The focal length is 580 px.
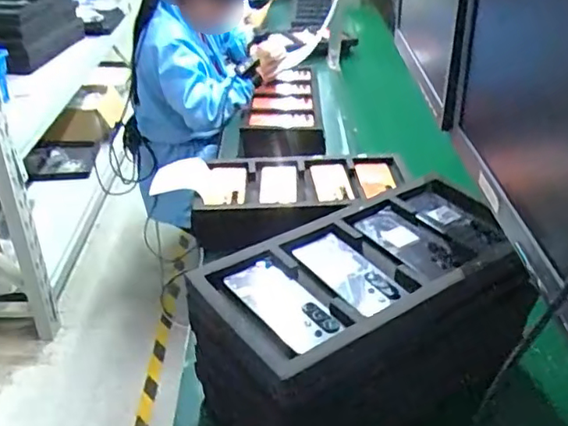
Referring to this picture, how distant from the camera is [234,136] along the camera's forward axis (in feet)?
5.467

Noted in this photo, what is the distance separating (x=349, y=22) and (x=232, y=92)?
43.91 inches

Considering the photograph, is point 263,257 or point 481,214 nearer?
point 263,257

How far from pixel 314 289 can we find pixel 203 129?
95.8 cm

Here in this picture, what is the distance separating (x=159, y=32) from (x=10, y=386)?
1135mm

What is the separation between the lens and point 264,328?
699 mm

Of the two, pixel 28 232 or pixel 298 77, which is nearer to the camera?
pixel 28 232

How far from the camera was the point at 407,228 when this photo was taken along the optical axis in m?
0.867

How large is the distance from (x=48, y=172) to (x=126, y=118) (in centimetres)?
93.5

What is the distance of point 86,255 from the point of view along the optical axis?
223.9 centimetres

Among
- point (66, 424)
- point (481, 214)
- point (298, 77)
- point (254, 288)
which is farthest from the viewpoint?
point (298, 77)

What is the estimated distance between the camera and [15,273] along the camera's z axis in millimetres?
1788

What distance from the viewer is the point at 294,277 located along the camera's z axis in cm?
79.1

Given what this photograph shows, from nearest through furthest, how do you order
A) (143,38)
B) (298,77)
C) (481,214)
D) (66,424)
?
(481,214)
(143,38)
(66,424)
(298,77)

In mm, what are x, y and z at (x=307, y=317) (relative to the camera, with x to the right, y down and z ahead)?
(28, 127, 704)

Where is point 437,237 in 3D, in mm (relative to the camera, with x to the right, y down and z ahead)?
(229, 37, 854)

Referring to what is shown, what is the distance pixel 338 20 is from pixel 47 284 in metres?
1.520

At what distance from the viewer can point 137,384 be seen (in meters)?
1.828

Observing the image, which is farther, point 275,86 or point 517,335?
point 275,86

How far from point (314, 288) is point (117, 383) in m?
1.281

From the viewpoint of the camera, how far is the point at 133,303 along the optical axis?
2.128 m

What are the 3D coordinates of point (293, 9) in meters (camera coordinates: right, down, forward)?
(0.047, -0.972, 2.762)

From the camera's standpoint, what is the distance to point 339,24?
2.398 m
